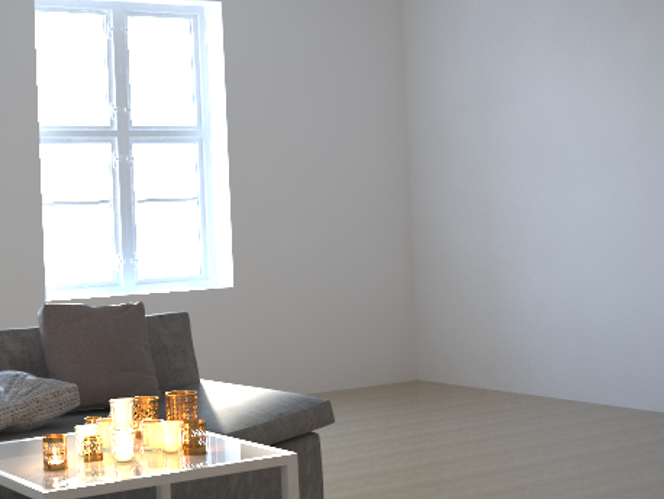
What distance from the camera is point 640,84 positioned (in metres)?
6.86

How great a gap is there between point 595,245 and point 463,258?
109 centimetres

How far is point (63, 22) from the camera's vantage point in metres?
7.30

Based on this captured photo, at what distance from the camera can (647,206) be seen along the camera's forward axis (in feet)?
22.5

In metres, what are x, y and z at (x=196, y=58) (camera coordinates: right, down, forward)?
(-0.83, -1.17, 7.78)

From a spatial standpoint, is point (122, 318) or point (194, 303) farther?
point (194, 303)

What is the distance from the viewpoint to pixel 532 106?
7.50 meters

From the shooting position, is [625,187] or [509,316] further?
[509,316]

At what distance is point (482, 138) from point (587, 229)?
99cm

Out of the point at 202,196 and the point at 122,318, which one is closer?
the point at 122,318

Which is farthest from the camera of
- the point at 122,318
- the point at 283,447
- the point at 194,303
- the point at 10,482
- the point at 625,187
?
the point at 194,303

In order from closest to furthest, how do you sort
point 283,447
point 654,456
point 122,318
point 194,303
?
point 283,447 → point 122,318 → point 654,456 → point 194,303

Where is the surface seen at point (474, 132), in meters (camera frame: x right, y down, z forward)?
(0.87, -0.71, 7.91)

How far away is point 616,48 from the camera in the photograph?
22.9ft

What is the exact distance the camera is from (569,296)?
7355 millimetres

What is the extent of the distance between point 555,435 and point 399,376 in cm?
222

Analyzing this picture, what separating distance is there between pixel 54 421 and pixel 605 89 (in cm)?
394

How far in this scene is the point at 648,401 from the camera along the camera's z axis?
693cm

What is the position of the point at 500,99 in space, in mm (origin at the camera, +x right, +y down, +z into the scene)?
(998, -894, 7708)

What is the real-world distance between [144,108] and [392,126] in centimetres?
169

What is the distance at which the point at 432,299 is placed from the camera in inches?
328

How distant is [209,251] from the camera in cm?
781

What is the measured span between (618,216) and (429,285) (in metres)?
1.64
